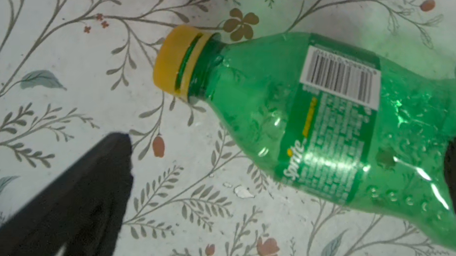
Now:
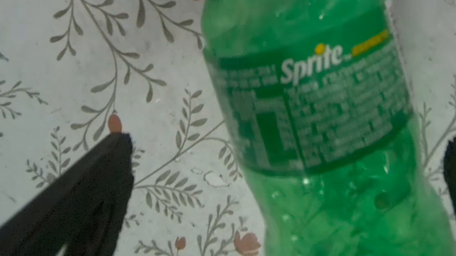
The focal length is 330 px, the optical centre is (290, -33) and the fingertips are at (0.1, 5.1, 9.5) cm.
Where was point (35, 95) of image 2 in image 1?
[88, 120]
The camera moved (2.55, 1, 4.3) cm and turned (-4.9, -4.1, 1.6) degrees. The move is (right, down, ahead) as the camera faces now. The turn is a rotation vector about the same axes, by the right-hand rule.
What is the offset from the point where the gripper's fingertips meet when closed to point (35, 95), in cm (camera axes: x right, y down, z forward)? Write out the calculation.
In image 1: (88, 120)
Lens distortion: small
With the camera's turn undone = (88, 120) rotated by (4.9, 4.1, -1.6) degrees = (129, 87)
Parallax in x = 129 - 35 = 94 px
Pixels from centre = 129 - 290 = -161 px
Depth = (focal length × move right - pixels from centre × move ahead) / parallax = (330 × 2.55 - (-161) × 4.3) / 94 = (841.5 - (-692.3)) / 94 = 1533.8 / 94 = 16.3 cm
Right of the camera ≈ -12.6 cm
Down from the camera ≈ 5.9 cm
Offset = (right, down, depth) - fingertips = (-12.6, 5.9, 16.3) - (0.1, 5.1, 9.5) = (-12.7, 0.8, 6.8) cm
Would closing now pinch that exact spot? no
